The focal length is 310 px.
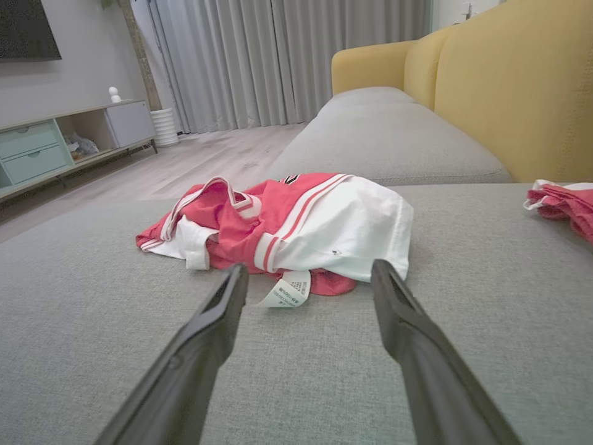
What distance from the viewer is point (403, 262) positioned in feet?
0.81

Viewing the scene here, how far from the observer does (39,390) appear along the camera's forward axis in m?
0.21

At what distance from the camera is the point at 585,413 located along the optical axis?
0.470ft

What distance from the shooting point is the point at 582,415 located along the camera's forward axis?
143 millimetres

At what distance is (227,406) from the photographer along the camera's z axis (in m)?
0.18

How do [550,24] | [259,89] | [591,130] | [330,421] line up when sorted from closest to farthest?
[330,421]
[591,130]
[550,24]
[259,89]

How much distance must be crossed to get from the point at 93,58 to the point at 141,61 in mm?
461

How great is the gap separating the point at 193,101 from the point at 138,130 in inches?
49.82

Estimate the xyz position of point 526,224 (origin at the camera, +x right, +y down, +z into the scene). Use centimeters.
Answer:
(23.6, 0.2, 30.4)

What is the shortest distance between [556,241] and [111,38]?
12.481 ft

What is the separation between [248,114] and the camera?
3.86 m

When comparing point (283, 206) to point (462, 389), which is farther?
point (283, 206)

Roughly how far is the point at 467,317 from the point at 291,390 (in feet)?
0.43

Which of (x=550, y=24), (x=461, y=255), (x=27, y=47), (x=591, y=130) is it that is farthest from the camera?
(x=27, y=47)

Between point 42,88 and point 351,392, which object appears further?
point 42,88

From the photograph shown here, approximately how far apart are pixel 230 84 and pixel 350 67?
1.68 metres

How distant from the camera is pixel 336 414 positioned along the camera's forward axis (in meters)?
0.17

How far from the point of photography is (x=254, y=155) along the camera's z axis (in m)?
2.52

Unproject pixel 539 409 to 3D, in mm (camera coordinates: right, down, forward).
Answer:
(132, 101, 150)

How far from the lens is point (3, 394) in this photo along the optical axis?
0.21 metres

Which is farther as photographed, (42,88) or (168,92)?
(168,92)

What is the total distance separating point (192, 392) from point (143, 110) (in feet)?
10.97

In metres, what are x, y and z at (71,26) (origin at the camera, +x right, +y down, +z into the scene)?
(-1.848, -1.611, 2.594)
